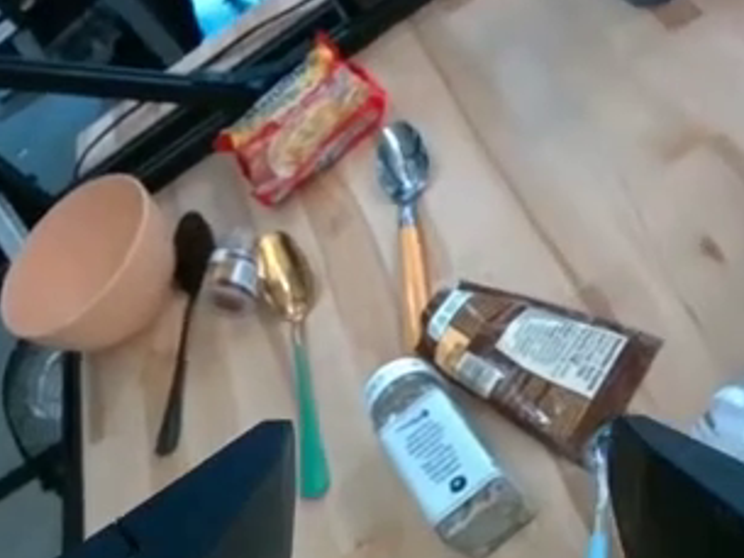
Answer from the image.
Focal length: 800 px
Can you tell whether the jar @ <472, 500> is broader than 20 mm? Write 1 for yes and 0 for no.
1
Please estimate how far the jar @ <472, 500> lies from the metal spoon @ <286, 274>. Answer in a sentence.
Measured point to point, the jar @ <472, 500> and the metal spoon @ <286, 274> are 242 mm apart.
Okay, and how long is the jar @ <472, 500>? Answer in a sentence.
From one end to the other, the jar @ <472, 500> is roughly 113 mm.
